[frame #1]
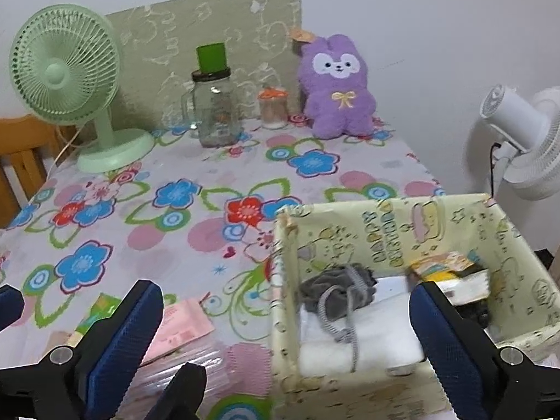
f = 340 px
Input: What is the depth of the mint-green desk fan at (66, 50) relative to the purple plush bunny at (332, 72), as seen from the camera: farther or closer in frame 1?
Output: closer
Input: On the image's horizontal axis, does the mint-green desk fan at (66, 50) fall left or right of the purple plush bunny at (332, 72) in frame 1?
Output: left
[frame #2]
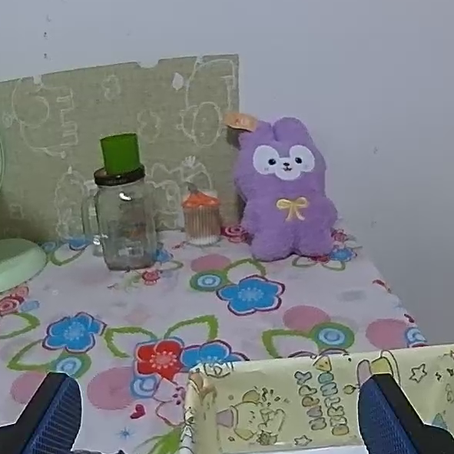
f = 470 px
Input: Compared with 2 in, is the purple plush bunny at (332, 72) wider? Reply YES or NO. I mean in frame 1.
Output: YES
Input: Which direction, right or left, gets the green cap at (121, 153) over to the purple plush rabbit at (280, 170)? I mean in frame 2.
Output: right
